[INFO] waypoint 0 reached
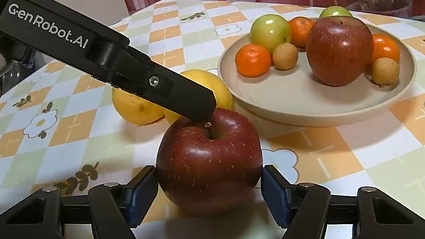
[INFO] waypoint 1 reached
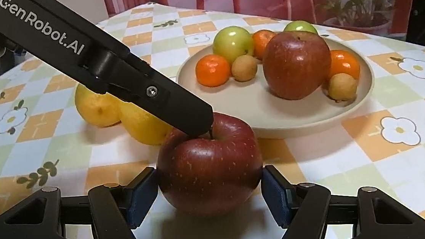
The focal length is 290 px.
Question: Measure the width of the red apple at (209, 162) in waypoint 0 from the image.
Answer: approximately 5.2 cm

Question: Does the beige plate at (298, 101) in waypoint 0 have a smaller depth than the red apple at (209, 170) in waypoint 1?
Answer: no

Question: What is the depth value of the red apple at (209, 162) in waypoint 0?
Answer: approximately 12.5 cm

